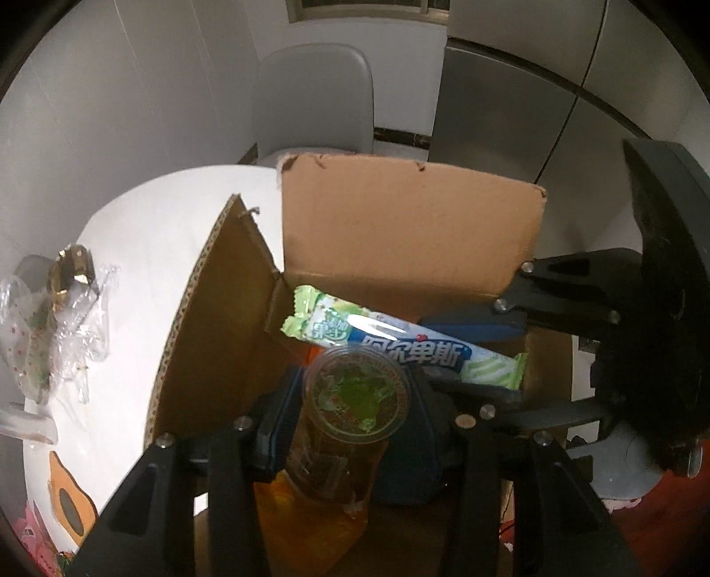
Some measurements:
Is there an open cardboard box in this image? yes
